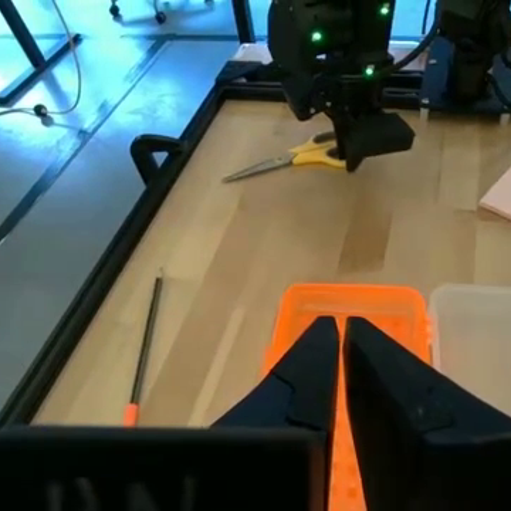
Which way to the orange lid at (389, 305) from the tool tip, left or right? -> Right.
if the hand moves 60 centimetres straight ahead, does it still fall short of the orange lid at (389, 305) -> No.
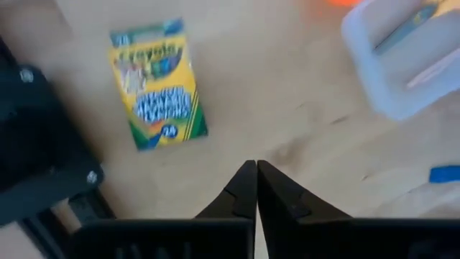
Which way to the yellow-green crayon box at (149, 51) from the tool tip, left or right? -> Left.
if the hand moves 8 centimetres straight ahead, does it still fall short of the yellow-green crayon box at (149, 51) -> Yes.
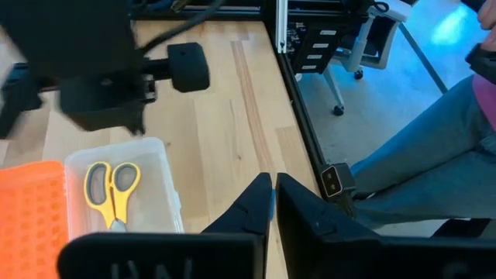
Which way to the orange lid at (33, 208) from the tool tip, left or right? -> Left.
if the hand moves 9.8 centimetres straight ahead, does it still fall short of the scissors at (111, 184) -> Yes.
